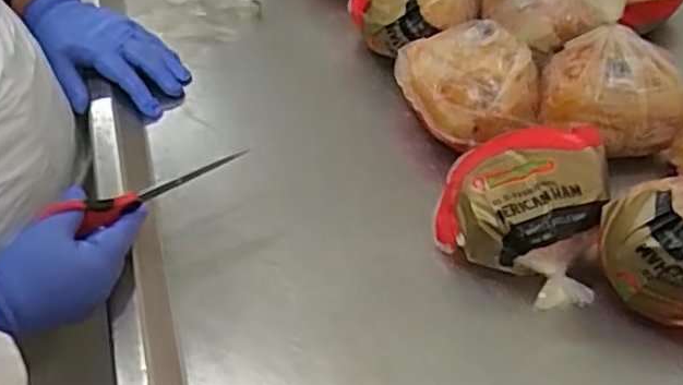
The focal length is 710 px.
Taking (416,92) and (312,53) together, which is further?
(312,53)

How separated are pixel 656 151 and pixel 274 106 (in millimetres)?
392

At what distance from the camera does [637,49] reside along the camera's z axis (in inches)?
26.42

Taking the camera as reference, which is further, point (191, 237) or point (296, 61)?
point (296, 61)

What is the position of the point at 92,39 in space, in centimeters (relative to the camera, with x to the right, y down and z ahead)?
(-25.5, -15.6, 73.9)

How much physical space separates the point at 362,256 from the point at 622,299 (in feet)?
0.76

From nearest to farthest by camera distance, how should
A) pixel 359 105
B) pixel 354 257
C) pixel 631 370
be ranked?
pixel 631 370
pixel 354 257
pixel 359 105

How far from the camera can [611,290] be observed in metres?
0.62

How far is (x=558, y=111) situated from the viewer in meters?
0.67

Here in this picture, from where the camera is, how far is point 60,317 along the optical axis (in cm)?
58.6

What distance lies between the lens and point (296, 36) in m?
0.82

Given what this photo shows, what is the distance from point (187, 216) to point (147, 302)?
9.7 centimetres

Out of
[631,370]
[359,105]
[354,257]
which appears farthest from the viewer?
[359,105]

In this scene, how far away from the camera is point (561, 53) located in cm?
69.0

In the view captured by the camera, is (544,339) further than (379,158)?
No

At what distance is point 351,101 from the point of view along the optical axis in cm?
77.0

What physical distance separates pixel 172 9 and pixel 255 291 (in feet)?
1.26

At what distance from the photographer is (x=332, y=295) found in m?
0.64

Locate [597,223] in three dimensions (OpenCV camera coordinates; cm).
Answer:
(22.0, 2.6, 60.3)

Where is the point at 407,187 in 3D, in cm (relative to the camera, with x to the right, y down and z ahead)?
(6.6, -0.5, 70.7)

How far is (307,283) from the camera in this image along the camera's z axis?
0.64 m

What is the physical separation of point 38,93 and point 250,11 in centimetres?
29.2

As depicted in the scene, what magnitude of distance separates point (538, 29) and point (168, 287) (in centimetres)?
44.3
